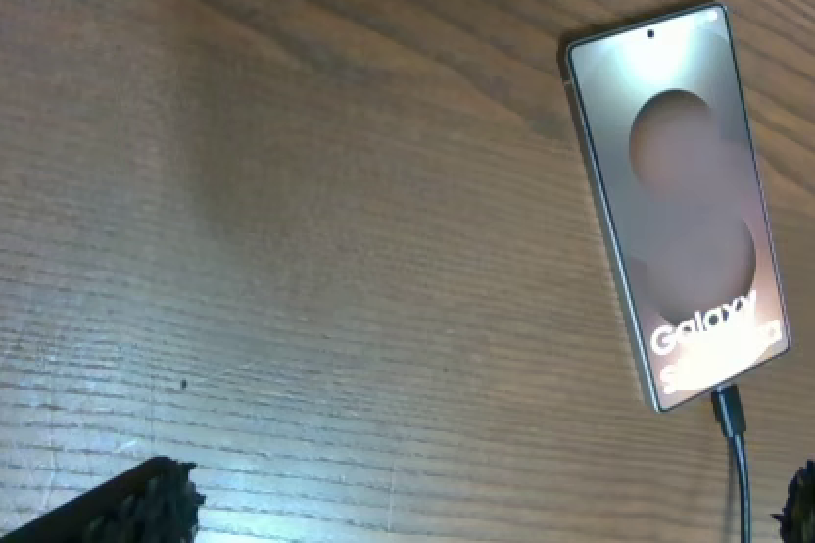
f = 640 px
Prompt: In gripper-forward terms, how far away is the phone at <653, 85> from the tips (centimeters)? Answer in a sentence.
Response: Depth-wise, along the approach, the phone at <653, 85> lies in front of the fingers by 19.2 cm.

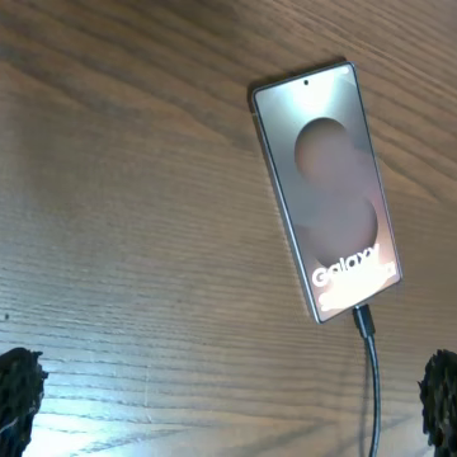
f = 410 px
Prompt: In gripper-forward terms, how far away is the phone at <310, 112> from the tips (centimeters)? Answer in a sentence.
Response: Depth-wise, along the approach, the phone at <310, 112> lies in front of the fingers by 19.5 cm.

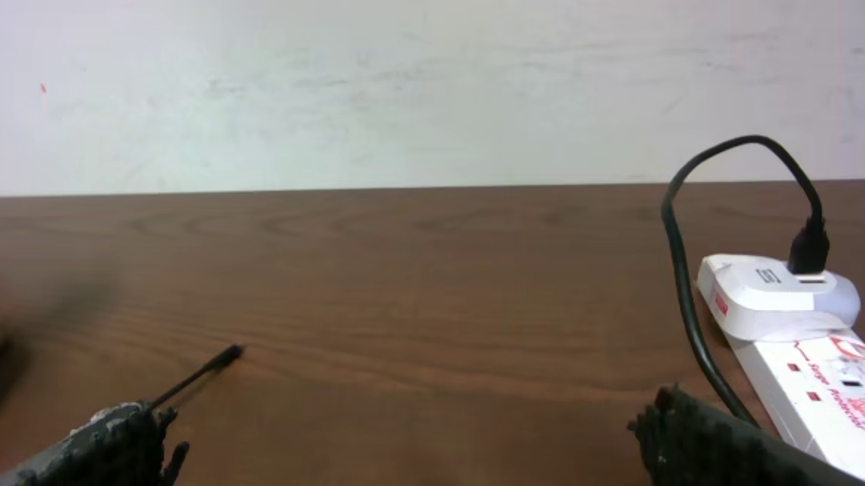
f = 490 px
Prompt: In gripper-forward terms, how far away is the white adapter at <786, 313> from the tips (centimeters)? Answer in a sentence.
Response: Depth-wise, along the approach, the white adapter at <786, 313> lies in front of the fingers by 18.1 cm.

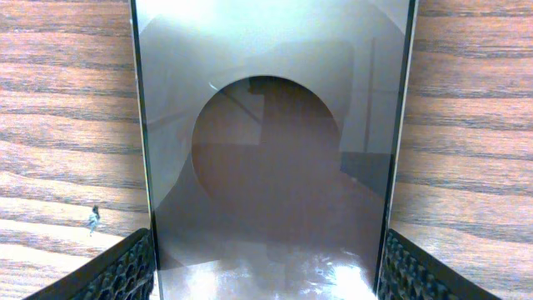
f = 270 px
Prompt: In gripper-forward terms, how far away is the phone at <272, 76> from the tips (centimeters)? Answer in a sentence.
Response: Depth-wise, along the approach, the phone at <272, 76> lies in front of the fingers by 1.0 cm.

